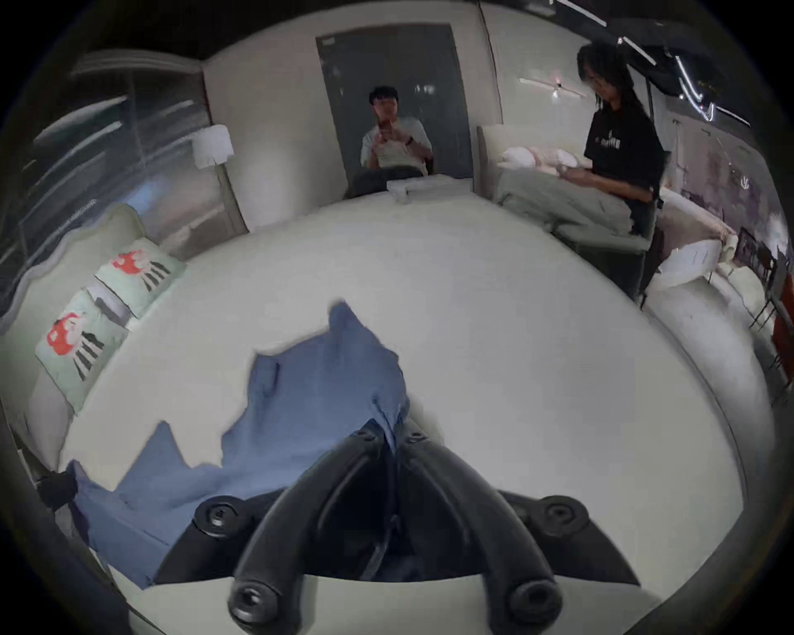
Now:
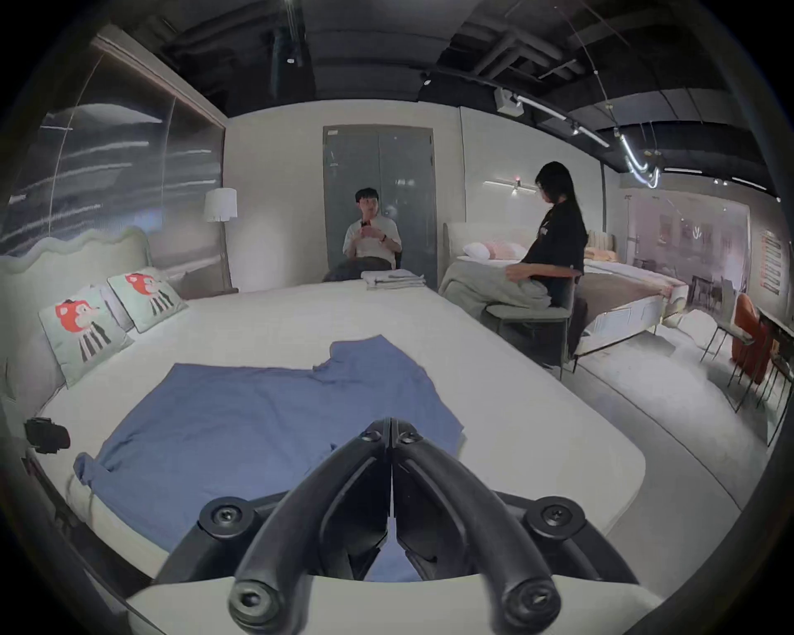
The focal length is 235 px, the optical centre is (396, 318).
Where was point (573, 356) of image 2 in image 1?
[642, 294]
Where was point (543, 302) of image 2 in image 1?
[624, 227]
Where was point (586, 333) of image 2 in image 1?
[658, 270]
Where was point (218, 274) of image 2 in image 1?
[226, 220]
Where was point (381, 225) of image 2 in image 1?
[404, 127]
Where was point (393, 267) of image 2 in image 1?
[426, 174]
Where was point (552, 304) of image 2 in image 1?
[633, 231]
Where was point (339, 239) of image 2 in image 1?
[356, 153]
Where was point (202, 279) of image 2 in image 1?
[211, 229]
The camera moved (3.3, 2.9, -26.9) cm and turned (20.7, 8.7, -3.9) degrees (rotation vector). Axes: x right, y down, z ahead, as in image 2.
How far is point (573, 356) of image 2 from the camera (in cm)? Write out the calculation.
Match in image 1: (642, 294)
Lens distortion: too large to triangulate
Estimated depth ≈ 119.0 cm
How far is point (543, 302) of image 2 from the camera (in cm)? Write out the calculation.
Match in image 1: (624, 227)
Lens distortion: too large to triangulate
Estimated depth ≈ 98.9 cm
